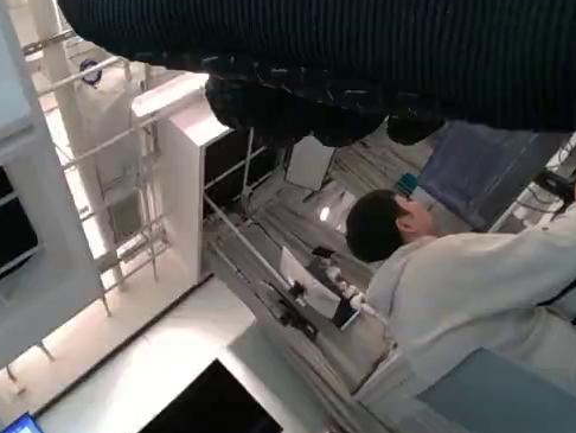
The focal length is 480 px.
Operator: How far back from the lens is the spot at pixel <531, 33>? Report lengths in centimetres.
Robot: about 5 centimetres
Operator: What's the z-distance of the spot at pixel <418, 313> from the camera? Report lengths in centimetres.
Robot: about 97 centimetres
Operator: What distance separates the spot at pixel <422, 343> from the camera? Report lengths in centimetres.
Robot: about 97 centimetres
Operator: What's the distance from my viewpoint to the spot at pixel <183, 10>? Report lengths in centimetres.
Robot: about 7 centimetres
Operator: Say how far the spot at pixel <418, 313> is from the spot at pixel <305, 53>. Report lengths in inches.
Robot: about 38 inches
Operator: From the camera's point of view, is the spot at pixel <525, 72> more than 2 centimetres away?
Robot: yep
